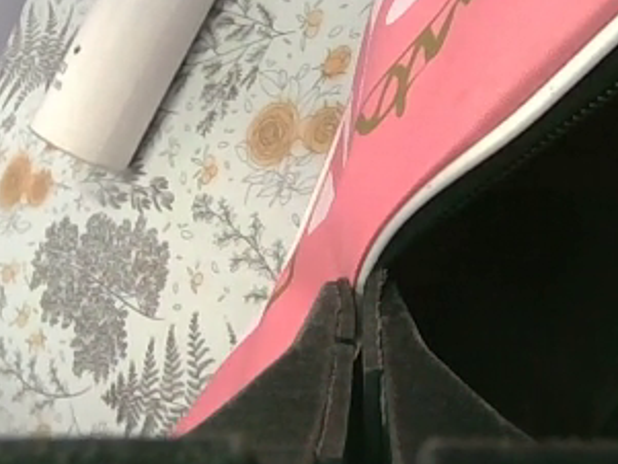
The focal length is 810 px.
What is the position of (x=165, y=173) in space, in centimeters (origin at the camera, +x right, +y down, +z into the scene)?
(-9.0, -3.7, 51.8)

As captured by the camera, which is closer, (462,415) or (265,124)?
(462,415)

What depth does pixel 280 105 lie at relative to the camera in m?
0.46

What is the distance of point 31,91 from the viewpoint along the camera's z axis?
0.67 m

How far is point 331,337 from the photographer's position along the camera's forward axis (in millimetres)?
113

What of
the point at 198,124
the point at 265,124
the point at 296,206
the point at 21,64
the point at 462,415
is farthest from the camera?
the point at 21,64

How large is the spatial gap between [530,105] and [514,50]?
1.1 centimetres

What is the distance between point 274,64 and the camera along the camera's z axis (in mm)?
475

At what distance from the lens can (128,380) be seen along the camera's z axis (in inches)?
19.24

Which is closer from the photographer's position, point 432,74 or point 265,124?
point 432,74

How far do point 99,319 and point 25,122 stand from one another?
0.22 m

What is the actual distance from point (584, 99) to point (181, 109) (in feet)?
1.42

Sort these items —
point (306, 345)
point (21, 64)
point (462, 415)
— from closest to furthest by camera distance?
1. point (462, 415)
2. point (306, 345)
3. point (21, 64)

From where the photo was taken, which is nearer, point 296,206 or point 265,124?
point 296,206

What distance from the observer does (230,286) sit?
1.477 feet

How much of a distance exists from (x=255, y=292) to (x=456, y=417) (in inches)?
13.99

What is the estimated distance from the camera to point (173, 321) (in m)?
0.47

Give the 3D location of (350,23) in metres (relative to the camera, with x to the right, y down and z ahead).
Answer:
(0.023, -0.115, 0.441)

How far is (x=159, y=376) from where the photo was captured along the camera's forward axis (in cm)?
47.2

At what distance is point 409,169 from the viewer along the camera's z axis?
0.14m

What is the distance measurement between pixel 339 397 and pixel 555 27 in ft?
0.21

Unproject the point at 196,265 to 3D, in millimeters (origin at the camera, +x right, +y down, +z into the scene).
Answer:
(-65, 19, 475)

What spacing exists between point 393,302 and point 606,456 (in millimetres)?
96
